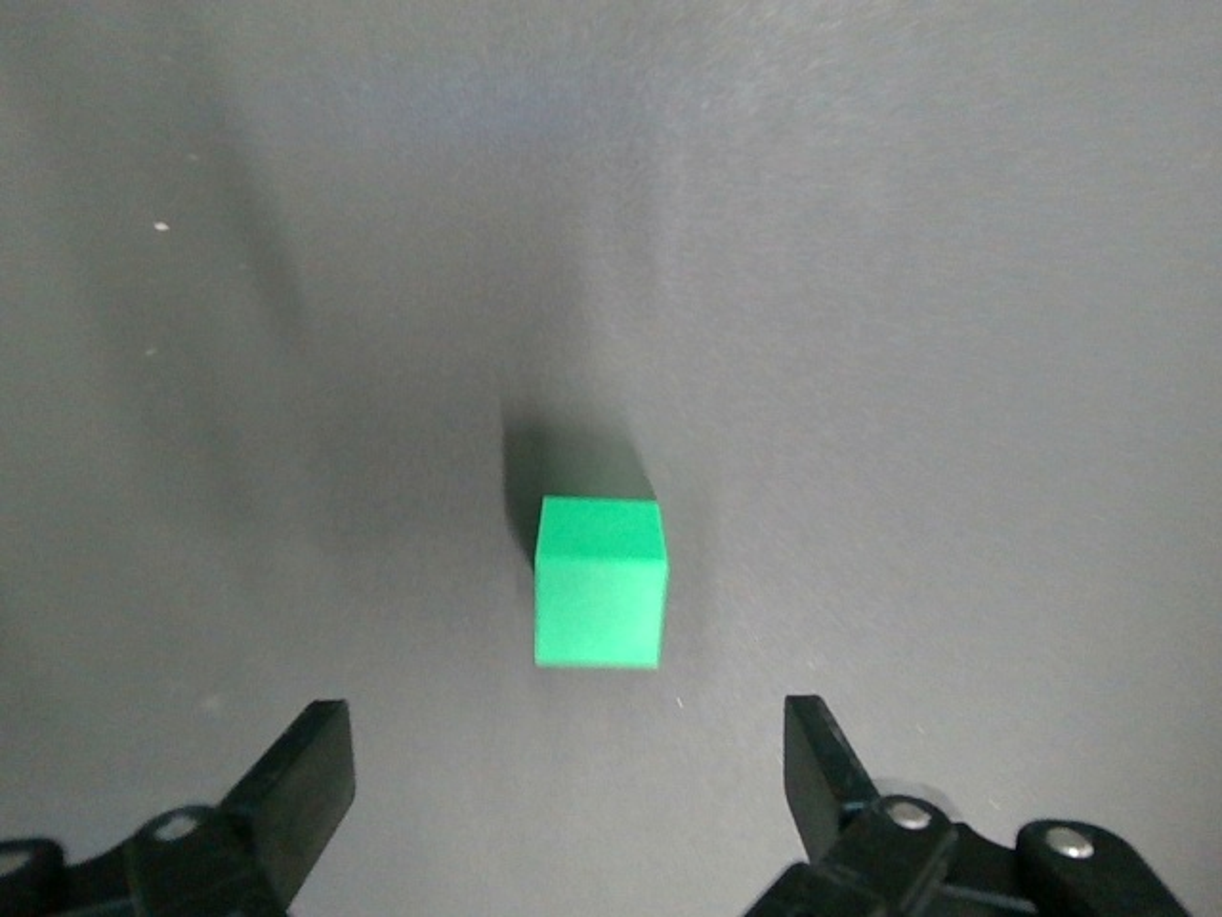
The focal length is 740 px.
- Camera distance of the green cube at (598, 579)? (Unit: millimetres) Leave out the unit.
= 194
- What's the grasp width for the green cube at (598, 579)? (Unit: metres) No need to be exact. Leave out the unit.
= 0.03
